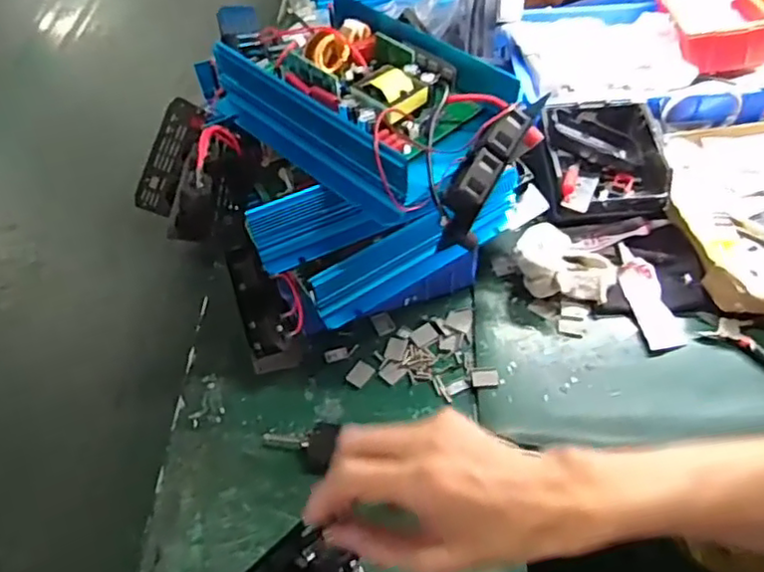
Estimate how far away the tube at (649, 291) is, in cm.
63.9
